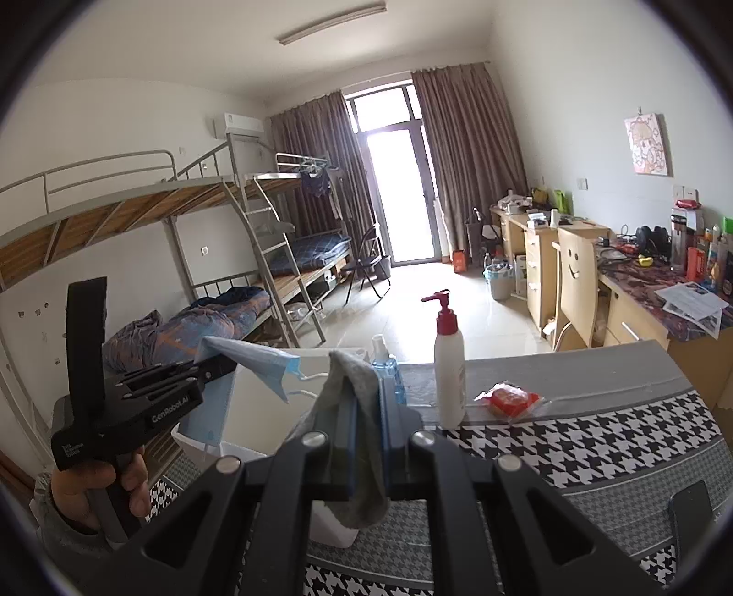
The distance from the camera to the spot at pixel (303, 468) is 0.06 m.
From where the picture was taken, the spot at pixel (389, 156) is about 3.44 m away.
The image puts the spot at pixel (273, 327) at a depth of 2.50 m.
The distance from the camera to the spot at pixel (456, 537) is 0.04 m.
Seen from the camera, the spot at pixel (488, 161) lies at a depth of 2.97 m.
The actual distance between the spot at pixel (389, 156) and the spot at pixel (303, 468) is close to 4.03 m.
